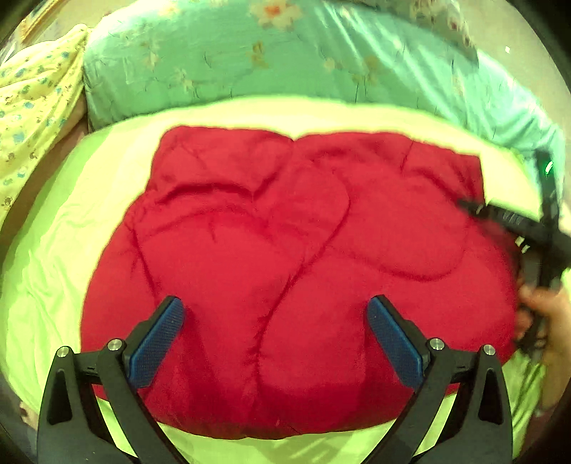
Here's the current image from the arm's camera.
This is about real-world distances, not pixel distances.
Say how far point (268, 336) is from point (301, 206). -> About 94mm.
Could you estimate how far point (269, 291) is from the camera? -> About 125mm.
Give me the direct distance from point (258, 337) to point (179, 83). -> About 564mm.
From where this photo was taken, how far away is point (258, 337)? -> About 112mm.
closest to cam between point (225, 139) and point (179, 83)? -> Point (225, 139).
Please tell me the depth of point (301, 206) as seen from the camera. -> About 162mm.
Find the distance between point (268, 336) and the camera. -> About 112mm.
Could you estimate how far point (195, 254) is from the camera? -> About 138mm.
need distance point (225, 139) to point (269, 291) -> About 154mm.
